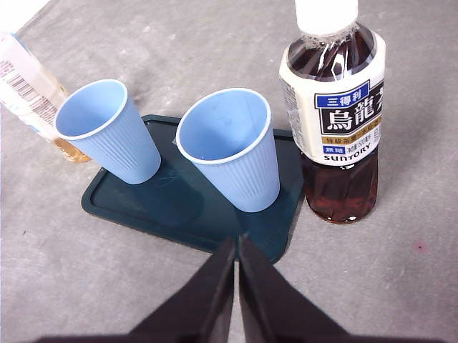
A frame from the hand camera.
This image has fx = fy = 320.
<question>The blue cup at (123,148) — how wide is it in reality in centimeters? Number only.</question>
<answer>6.9</answer>
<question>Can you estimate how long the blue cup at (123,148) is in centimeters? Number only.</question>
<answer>11.9</answer>
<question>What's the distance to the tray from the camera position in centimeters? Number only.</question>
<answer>36.4</answer>
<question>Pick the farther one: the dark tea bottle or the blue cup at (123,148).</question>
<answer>blue cup</answer>
